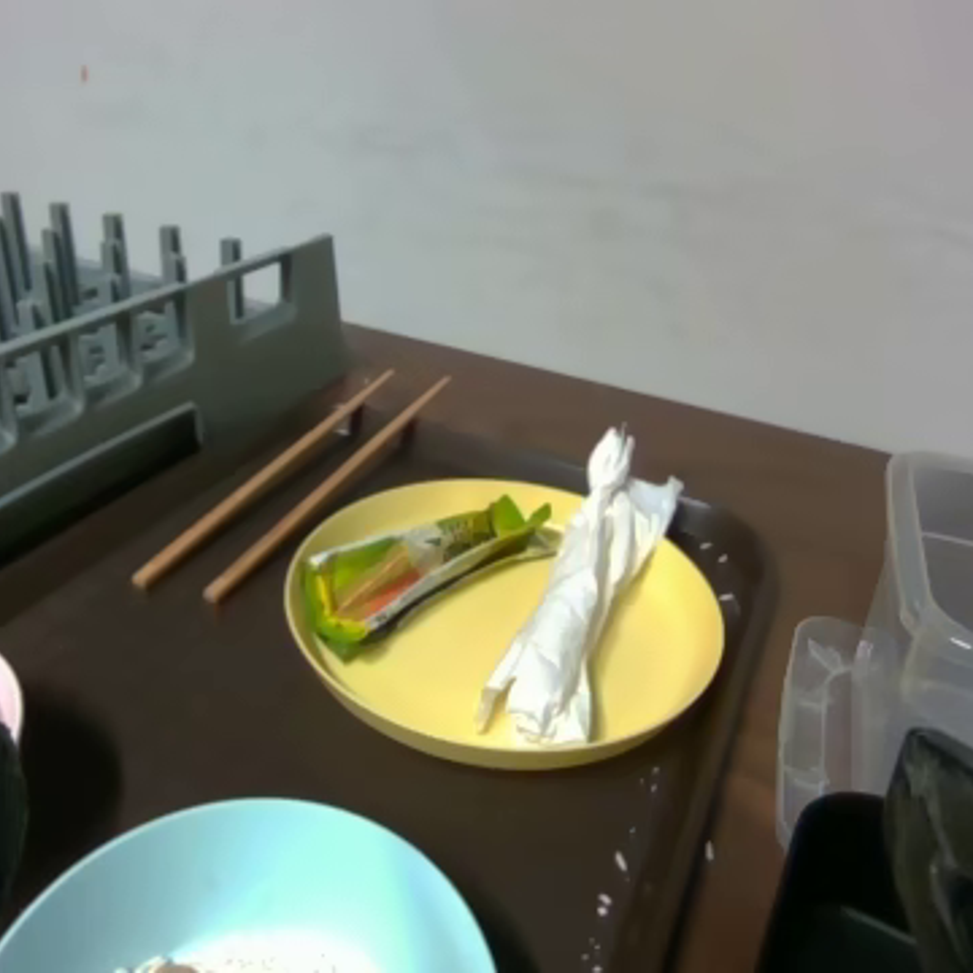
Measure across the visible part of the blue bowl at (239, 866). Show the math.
Real size ~ 10.0 cm
Edges: (50, 886), (452, 886)
Size in pixels = 452 - 50 = 402 px
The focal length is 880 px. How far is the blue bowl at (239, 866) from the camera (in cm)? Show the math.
Depth = focal length * real size / size in pixels = 880 * 10.0 / 402 = 21.9 cm
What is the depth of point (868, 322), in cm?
54.1
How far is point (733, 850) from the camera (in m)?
0.29
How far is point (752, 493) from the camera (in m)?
0.51
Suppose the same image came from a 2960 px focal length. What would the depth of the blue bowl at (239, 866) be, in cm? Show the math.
Depth = focal length * real size / size in pixels = 2960 * 10.0 / 402 = 73.6 cm
